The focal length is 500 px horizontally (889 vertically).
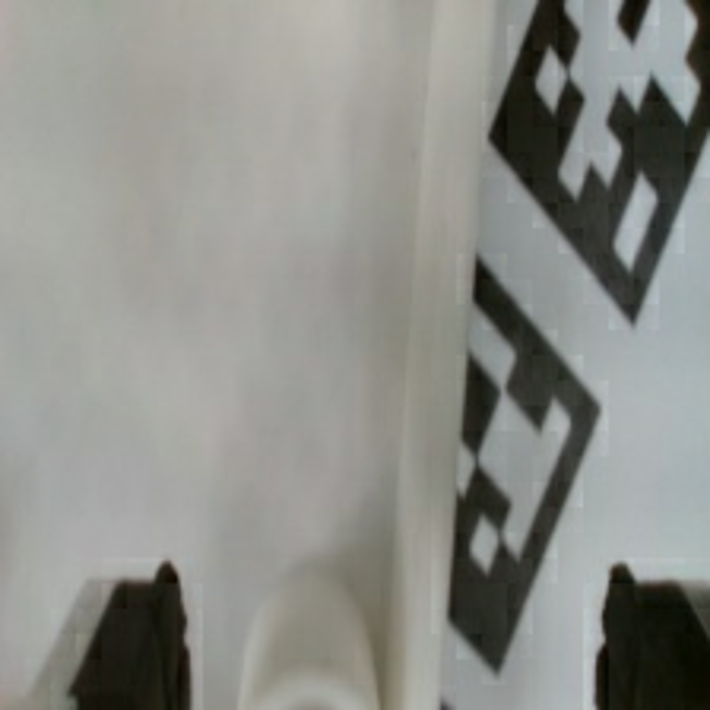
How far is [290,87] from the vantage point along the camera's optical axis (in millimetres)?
119

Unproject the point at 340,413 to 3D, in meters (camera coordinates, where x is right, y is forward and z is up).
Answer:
(-0.005, 0.128, -0.009)

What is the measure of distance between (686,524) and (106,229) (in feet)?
0.52

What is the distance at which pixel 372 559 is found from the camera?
0.434 ft

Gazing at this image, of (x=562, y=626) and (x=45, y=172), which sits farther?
(x=562, y=626)

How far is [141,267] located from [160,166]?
14 millimetres

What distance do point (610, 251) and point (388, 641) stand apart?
82 millimetres

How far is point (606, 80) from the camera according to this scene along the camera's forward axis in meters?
0.13

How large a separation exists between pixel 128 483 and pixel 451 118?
95mm

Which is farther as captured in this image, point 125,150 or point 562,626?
point 562,626

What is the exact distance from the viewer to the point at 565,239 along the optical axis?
12.9cm

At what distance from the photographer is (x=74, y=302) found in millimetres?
120

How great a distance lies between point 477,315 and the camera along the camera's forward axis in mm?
129

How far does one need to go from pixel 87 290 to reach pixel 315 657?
0.238ft

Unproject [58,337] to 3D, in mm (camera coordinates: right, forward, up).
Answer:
(-72, 120, 2)

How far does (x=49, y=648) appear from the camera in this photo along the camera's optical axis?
0.417ft

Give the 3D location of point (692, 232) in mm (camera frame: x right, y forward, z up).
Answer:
(87, 132, 17)

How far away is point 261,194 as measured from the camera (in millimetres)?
121

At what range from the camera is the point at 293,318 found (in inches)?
4.91
